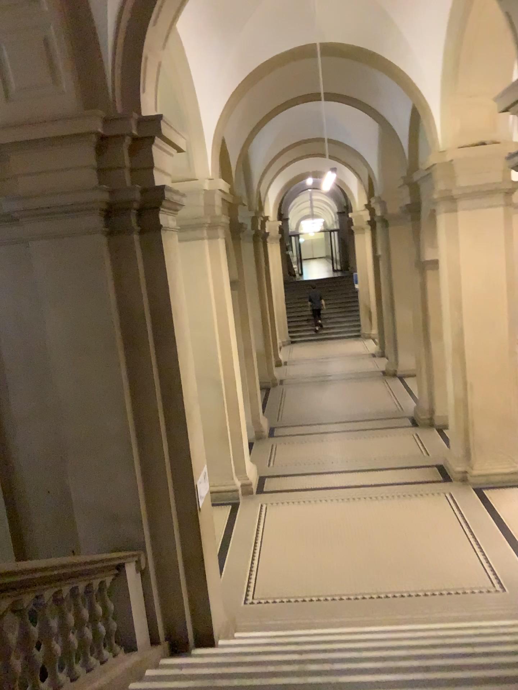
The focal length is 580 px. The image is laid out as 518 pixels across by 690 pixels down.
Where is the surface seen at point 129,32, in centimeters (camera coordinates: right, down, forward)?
(-93, -221, 410)

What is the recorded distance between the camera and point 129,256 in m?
4.39

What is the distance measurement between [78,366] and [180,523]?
1.54 metres

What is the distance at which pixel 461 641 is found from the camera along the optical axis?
414 cm

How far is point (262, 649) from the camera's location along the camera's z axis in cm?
439

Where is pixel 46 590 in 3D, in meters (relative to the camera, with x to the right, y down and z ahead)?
(-1.18, 1.36, 3.18)

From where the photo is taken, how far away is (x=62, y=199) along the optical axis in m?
4.09

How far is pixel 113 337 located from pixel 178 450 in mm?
1106

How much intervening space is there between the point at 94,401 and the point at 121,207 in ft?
4.80

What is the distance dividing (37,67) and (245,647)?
14.7 ft

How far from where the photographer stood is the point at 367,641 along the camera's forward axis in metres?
4.37

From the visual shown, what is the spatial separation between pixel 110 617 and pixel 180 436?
1.40 m

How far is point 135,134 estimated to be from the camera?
13.8ft

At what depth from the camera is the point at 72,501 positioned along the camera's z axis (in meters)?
4.51

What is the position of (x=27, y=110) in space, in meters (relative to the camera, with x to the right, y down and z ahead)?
(-1.61, -1.61, 3.98)

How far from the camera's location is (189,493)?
4.79 m

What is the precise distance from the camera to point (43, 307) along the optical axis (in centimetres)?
430

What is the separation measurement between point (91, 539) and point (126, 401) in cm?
114
